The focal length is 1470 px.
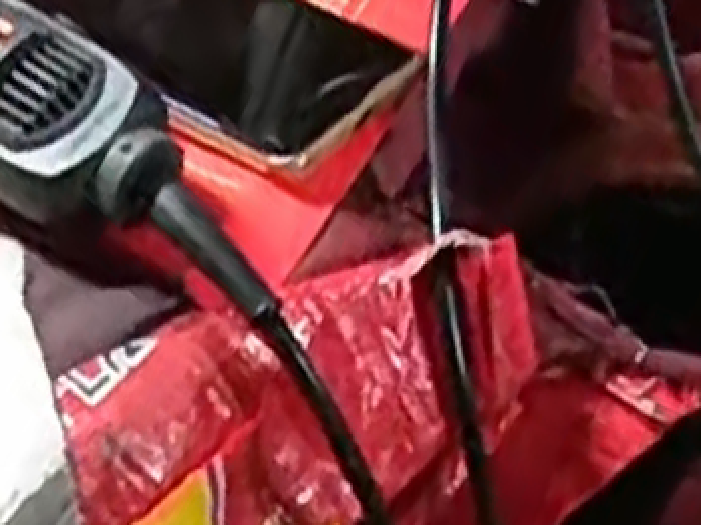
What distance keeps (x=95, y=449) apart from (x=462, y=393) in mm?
124

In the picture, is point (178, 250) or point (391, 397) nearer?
point (178, 250)

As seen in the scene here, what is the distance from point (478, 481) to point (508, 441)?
1.15 inches

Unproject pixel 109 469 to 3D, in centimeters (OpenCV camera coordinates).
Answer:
(-5.9, 5.1, 35.8)

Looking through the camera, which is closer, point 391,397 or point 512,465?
point 391,397

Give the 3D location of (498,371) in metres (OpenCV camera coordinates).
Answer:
(0.046, 0.034, 0.454)

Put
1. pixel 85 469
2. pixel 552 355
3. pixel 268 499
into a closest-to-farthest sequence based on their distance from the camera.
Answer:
pixel 85 469
pixel 268 499
pixel 552 355

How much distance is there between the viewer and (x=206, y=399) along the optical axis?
0.38 meters

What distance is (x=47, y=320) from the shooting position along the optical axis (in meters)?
0.38

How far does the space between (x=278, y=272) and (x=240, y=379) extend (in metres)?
0.04

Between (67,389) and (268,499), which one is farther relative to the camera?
(268,499)

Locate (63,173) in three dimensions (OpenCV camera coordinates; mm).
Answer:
(-74, -23, 377)

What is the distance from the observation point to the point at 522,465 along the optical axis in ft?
1.59

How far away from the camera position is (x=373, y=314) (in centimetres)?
42.0

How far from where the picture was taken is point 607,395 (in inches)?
18.86

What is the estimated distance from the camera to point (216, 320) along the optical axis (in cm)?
38.9

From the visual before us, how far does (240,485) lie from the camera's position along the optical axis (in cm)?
39.2

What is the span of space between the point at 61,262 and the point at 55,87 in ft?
0.15

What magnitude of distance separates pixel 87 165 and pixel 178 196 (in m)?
0.03

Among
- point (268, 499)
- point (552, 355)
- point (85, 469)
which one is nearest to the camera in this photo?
point (85, 469)

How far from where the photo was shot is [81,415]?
1.181 feet

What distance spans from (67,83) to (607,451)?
214 millimetres

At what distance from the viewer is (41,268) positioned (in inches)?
15.39
